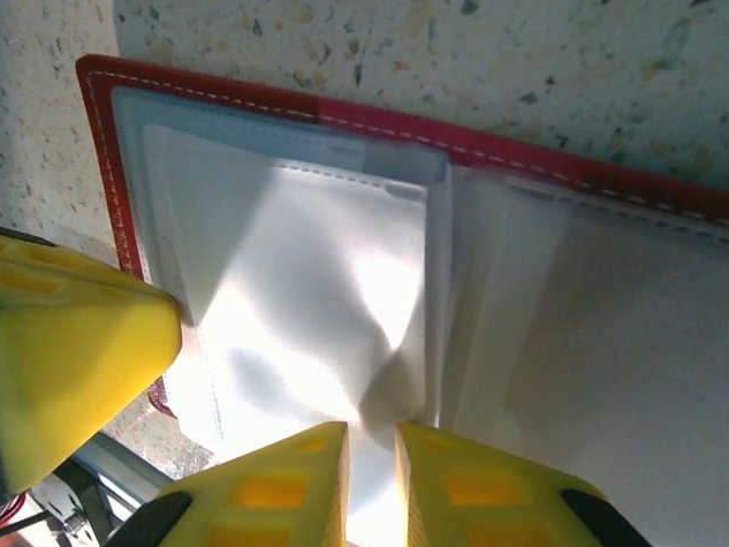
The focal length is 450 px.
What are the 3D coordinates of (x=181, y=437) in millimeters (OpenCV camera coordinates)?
(-67, 60, 163)

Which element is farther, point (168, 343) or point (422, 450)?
point (168, 343)

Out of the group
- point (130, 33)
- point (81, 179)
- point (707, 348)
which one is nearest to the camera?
point (707, 348)

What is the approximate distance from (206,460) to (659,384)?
14.7 cm

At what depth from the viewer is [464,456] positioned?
73 mm

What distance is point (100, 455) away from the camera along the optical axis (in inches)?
9.54

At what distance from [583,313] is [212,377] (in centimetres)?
9.3

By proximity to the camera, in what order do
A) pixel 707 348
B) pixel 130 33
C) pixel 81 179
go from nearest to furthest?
pixel 707 348 < pixel 130 33 < pixel 81 179

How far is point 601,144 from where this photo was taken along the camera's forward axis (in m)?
0.06

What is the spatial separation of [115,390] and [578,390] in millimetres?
87

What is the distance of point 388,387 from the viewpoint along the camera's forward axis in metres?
0.09

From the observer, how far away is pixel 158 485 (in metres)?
0.21

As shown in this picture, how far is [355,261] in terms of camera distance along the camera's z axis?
0.08m

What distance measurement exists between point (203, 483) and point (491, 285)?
0.05 meters

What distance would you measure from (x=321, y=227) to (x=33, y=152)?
10.7cm

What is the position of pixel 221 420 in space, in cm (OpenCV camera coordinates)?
(-4.1, 4.3, 13.0)

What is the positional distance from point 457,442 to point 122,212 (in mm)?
92

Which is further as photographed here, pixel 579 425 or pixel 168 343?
pixel 168 343

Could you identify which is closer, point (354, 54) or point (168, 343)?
point (354, 54)

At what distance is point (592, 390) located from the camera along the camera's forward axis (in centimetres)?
7.2

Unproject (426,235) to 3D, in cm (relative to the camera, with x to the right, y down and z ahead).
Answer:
(1.0, -0.6, 7.1)

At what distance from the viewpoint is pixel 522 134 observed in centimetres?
6.3

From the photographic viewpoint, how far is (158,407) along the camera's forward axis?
15.8cm
